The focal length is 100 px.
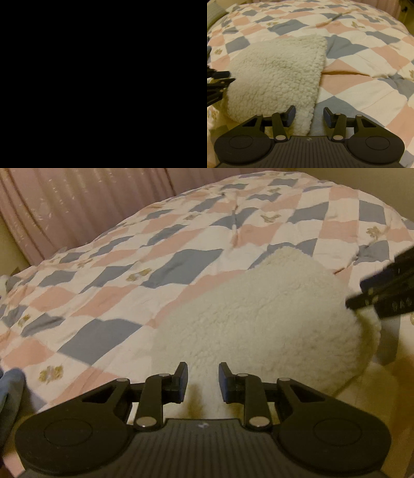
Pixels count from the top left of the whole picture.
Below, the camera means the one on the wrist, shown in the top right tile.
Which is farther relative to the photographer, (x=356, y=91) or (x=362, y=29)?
(x=362, y=29)

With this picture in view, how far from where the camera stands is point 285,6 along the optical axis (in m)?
0.553

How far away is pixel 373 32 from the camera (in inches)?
13.63

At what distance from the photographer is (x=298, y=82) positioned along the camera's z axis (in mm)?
160

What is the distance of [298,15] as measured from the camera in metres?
0.420

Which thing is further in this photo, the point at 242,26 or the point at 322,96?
the point at 242,26

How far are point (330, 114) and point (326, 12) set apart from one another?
0.558 metres

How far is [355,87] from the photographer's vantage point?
0.213 meters

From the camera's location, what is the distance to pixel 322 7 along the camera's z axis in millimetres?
502

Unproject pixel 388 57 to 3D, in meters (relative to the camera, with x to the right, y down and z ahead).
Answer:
(0.287, -0.111, 0.262)

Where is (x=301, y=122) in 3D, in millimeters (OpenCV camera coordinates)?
(-13, 51, 137)

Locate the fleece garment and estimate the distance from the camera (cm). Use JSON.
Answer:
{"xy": [279, 72], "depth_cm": 17.2}

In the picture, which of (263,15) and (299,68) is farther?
(263,15)

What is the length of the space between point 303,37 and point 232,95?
205 mm

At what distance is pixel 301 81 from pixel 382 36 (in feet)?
1.547

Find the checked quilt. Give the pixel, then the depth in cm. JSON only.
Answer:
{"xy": [356, 82], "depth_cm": 22.1}

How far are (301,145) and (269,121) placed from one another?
1.92 inches

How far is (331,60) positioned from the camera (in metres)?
0.257

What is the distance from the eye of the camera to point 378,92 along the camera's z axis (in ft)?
0.652
